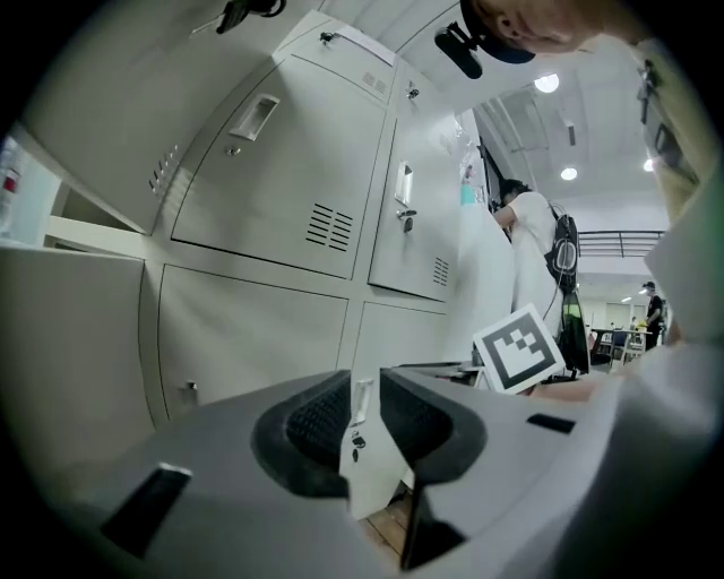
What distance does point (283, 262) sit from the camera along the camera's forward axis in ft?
0.72

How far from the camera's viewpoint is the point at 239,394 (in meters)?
0.18

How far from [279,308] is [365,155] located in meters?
0.31

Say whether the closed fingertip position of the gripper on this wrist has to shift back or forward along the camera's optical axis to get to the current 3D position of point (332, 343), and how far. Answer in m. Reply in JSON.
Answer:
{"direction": "forward", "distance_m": 0.150}

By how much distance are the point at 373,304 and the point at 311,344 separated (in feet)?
0.41

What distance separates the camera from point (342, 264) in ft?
0.87

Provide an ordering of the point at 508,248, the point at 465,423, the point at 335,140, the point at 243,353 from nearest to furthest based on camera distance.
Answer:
the point at 465,423
the point at 243,353
the point at 335,140
the point at 508,248

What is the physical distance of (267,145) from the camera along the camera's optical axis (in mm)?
187

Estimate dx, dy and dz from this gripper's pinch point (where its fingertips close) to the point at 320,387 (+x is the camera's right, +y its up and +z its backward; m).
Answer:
(-0.032, -0.001, 0.026)

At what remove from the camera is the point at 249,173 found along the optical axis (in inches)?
7.15

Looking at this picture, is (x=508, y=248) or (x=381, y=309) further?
(x=508, y=248)

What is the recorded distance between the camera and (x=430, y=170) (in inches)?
14.89

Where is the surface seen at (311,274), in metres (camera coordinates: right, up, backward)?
(-0.075, 0.021, -0.240)

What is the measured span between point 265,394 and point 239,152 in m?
0.29

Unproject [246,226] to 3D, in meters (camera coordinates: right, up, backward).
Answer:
(-0.152, 0.080, -0.188)

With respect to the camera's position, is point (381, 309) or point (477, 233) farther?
point (477, 233)

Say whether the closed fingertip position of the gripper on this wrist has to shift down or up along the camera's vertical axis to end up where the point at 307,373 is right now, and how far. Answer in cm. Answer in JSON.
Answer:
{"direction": "down", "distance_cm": 7.8}

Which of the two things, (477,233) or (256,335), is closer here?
(256,335)

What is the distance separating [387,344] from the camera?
322mm

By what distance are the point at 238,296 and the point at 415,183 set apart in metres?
0.40

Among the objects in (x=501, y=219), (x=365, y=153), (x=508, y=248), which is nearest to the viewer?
(x=365, y=153)

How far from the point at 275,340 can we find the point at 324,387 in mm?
165

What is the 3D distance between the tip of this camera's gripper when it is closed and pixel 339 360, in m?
0.18

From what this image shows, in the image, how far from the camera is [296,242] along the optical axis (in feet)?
0.74

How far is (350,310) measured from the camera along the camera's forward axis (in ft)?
0.90

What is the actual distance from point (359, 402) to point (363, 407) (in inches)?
0.81

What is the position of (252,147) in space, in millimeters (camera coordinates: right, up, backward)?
(-159, 203, -177)
